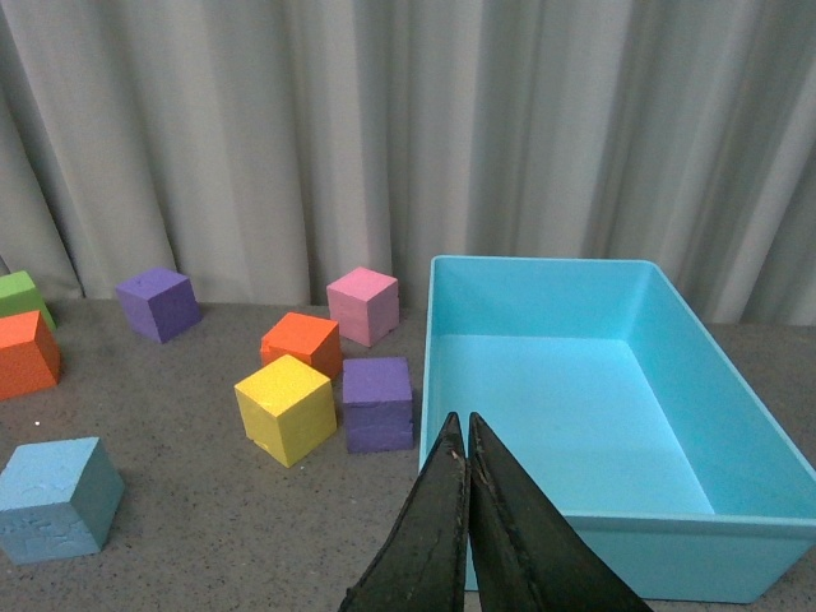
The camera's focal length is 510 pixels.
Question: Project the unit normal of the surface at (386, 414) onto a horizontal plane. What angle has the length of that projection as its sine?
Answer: Approximately 89 degrees

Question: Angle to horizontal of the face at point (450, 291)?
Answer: Approximately 88 degrees

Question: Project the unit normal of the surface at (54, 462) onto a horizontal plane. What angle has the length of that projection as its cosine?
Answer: Approximately 88 degrees

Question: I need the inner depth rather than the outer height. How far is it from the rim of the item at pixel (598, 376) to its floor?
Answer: Approximately 10cm

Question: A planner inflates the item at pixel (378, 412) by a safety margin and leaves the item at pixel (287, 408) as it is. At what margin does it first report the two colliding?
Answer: Approximately 1cm

